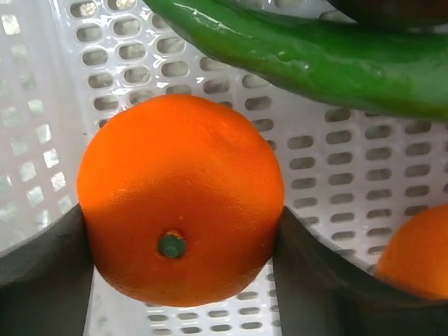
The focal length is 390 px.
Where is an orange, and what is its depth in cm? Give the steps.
Pixel: (181, 189)
Opposite edges: (158, 97), (208, 302)
Size in the image = sqrt((208 - 158)^2 + (302 - 97)^2) = 211 px
Real size ≈ 6.7 cm
Distance from the camera = focal length * real size / size in the image = 390 * 6.7 / 211 = 12.4 cm
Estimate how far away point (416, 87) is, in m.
0.125
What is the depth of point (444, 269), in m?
0.126
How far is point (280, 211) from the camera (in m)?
0.123
